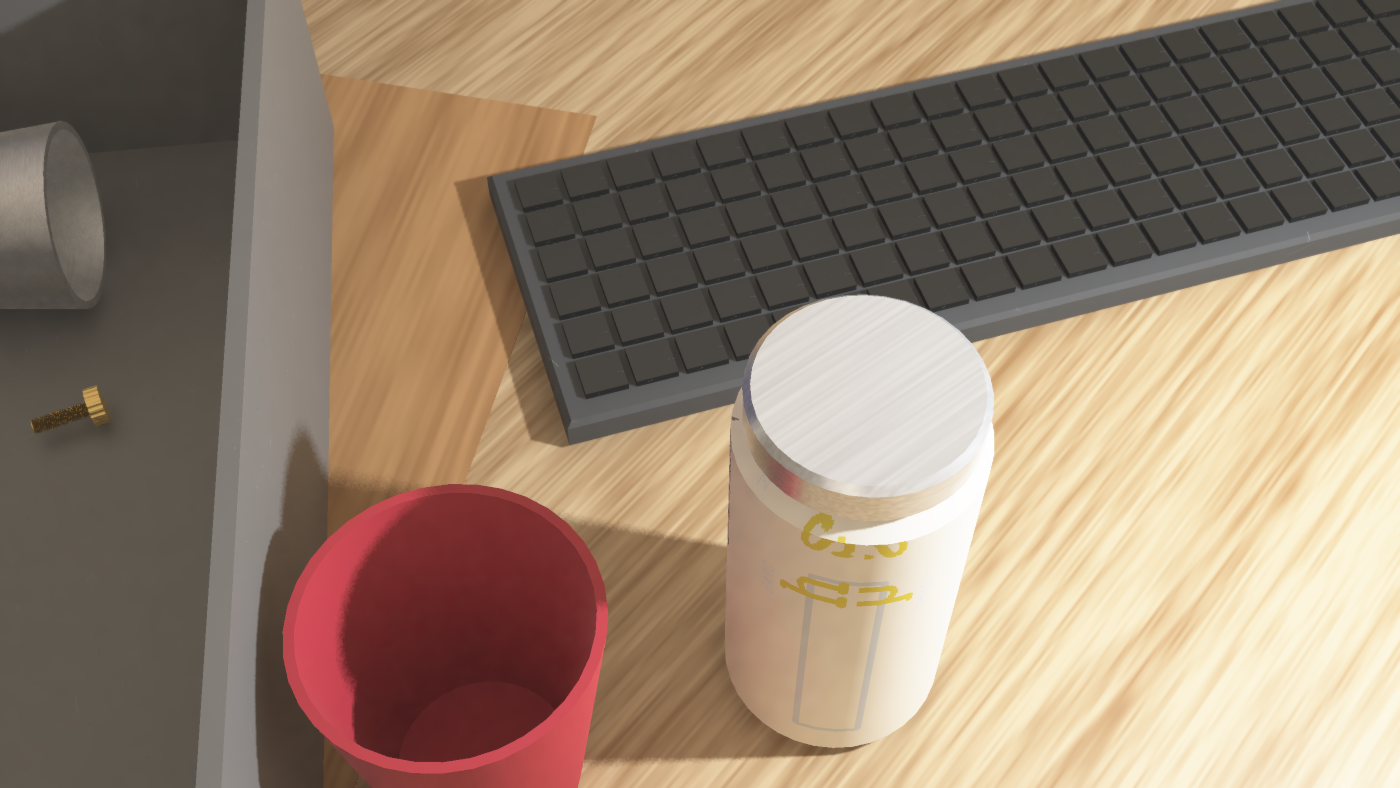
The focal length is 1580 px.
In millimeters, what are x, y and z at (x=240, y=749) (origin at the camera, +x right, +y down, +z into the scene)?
(-115, 89, 394)

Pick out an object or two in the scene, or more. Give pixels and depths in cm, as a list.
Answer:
- bolt [76,412]: 56.8 cm
- jar [851,513]: 39.2 cm

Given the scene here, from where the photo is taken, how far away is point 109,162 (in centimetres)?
65.4

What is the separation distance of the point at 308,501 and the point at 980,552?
0.229m

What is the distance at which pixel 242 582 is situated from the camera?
0.414 metres

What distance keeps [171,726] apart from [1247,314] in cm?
41.8

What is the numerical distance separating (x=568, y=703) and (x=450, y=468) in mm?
177

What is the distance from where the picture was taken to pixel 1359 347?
600 mm

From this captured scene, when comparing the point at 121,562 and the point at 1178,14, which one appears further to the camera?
the point at 1178,14

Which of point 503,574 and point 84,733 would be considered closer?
point 503,574

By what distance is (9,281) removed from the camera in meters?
0.566

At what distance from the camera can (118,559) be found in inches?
21.35

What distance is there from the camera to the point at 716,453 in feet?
1.877

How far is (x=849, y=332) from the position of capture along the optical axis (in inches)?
16.23

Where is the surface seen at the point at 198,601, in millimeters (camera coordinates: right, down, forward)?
(-169, 70, 533)

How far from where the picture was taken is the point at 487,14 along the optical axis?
71.3 centimetres

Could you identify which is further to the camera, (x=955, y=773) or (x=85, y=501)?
(x=85, y=501)

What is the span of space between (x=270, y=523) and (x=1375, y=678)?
35.7 centimetres
